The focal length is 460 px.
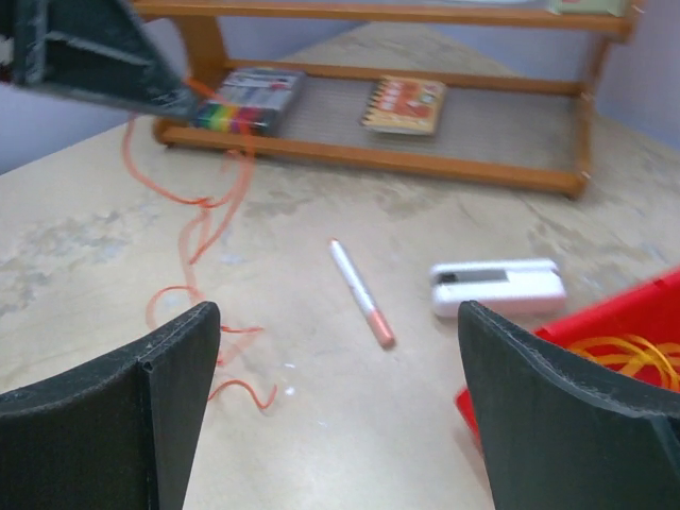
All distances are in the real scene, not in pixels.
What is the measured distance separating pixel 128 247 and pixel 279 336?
0.685 feet

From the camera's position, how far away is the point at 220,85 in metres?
0.613

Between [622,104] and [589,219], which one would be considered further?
[622,104]

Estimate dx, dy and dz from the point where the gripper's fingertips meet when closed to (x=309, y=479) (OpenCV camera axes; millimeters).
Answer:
(-20, 138, 167)

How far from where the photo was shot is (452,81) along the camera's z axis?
1.908 ft

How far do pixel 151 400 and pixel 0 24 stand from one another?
0.580 feet

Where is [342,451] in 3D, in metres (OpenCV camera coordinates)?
(0.002, 0.140, 0.327)

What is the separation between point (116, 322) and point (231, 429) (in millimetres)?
161

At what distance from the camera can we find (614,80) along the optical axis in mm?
520

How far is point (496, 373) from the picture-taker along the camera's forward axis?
112 millimetres

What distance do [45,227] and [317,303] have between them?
33.9 centimetres

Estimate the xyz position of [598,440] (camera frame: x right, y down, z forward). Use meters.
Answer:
(0.039, 0.028, 0.067)

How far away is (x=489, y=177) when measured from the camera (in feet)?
1.506

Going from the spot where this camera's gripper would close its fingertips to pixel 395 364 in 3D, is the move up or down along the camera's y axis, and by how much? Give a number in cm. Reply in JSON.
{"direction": "down", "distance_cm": 7.0}

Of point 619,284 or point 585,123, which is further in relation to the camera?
point 585,123

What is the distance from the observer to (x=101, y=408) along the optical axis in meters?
0.076

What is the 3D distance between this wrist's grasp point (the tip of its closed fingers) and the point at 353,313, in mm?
253

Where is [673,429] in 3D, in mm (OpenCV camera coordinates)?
(39, 20, 52)

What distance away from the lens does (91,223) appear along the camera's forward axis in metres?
0.514

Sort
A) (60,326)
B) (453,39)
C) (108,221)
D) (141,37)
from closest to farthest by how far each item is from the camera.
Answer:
1. (141,37)
2. (60,326)
3. (108,221)
4. (453,39)

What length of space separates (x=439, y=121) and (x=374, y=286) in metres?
0.237

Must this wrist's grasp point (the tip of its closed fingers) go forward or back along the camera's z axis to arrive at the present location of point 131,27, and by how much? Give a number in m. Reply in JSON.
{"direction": "forward", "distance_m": 0.074}

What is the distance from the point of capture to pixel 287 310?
410 millimetres

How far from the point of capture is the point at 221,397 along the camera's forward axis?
14.31 inches

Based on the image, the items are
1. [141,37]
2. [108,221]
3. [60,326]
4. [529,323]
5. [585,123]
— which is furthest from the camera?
[108,221]

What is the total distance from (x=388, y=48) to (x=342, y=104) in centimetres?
16.9

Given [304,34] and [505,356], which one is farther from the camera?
[304,34]
